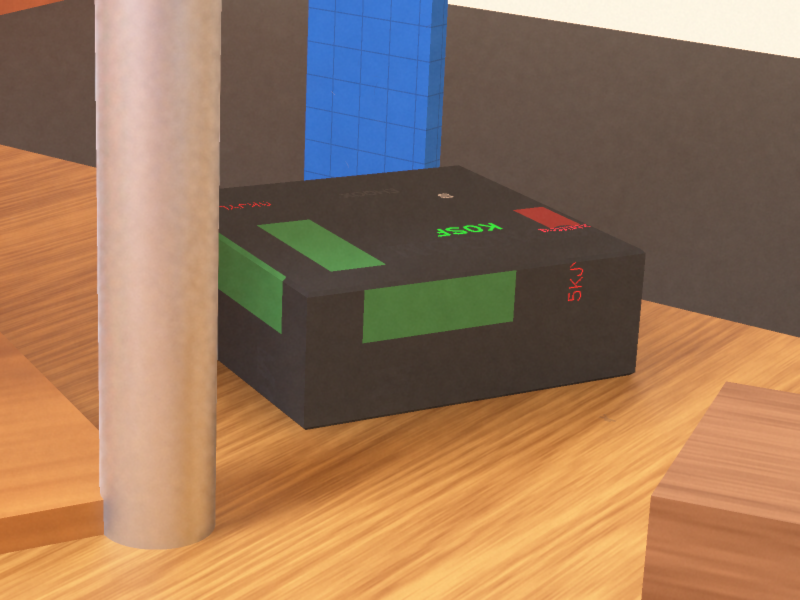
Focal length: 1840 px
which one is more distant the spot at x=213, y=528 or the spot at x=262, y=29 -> The spot at x=262, y=29
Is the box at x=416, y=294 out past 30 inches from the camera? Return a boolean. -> False
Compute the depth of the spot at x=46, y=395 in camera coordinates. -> 14 inches
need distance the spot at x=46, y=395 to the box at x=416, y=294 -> 3 inches
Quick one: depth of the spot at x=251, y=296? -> 15 inches
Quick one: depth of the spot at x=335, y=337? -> 14 inches
